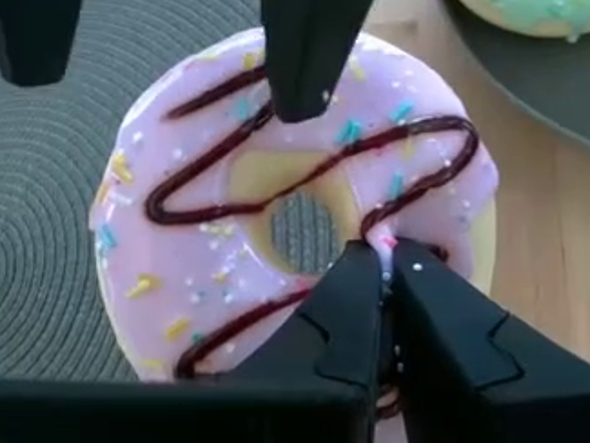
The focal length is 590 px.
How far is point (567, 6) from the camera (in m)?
0.189
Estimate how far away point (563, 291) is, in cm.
19.1
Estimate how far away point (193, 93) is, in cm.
11.5
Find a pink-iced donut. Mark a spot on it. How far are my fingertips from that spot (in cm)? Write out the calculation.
Where the fingertips would meet: pixel (372, 273), depth ≈ 11.0 cm
Pink-iced donut: pixel (387, 157), depth ≈ 11.2 cm
Forward = object depth - fingertip depth = 11.2 - 11.0 = 0.2 cm
Right of the fingertips ≈ 0.3 cm
Down from the fingertips ≈ -2.2 cm
Distance = √(forward² + right² + down²) = √(0.2² + 0.3² + (-2.2)²) = 2.2 cm
